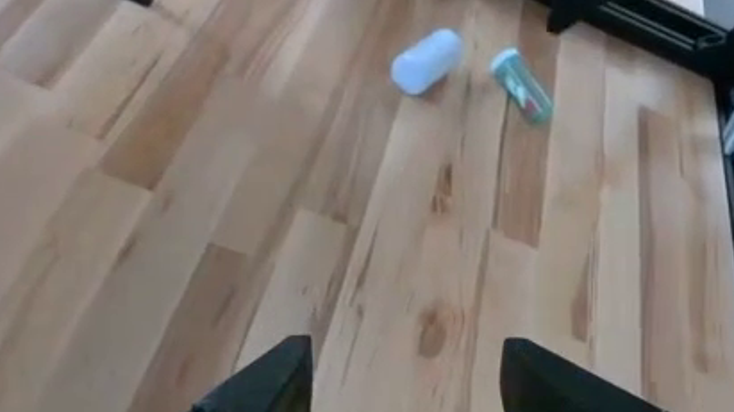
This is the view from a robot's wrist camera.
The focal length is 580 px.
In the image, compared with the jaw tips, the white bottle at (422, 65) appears higher.
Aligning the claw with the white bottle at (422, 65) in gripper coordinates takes 34 millimetres to the right and 48 millimetres up.
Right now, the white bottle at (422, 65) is 391 millimetres from the gripper tips.
